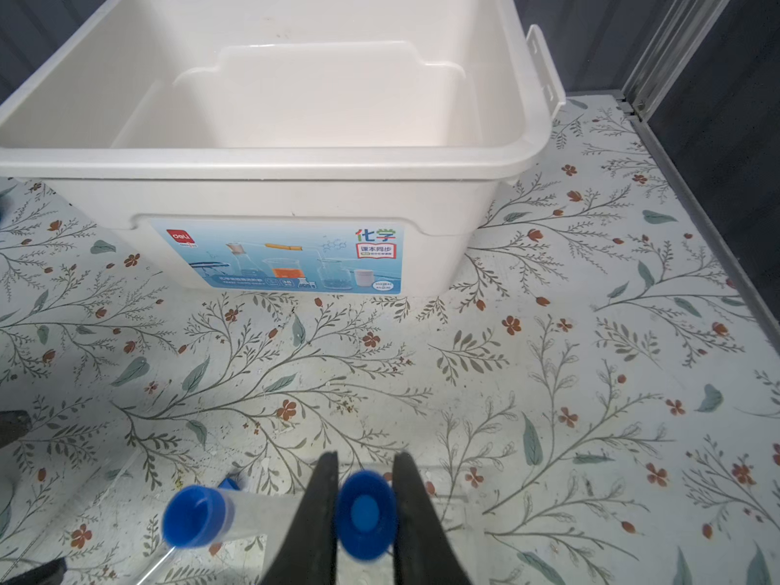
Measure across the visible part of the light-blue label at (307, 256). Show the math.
Physical size ≈ 17.9 cm
Endpoints: (180, 255), (402, 257)
Size in the image = √((402 − 180)² + (257 − 255)²) = 222 px
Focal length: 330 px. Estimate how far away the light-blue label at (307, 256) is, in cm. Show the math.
Depth = focal length × physical size ÷ size in the image = 330 × 17.9 ÷ 222 = 26.6 cm
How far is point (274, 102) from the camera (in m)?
0.359
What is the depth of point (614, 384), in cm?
26.5
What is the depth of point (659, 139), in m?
0.469
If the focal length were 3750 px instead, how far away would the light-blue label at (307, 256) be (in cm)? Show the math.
Depth = focal length × physical size ÷ size in the image = 3750 × 17.9 ÷ 222 = 302.4 cm
